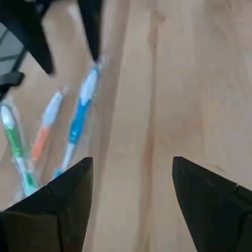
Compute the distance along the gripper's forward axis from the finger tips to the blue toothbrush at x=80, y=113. 16.4 cm.
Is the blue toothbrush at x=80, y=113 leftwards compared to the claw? Yes.
